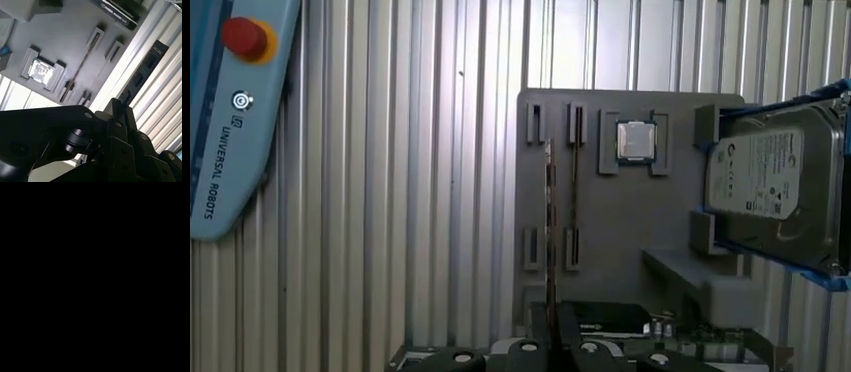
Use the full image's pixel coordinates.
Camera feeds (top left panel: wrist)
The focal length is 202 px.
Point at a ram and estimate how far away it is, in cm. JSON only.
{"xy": [145, 68], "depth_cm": 13.9}
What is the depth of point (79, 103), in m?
0.35
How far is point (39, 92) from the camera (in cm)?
36.4
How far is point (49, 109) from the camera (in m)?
0.10
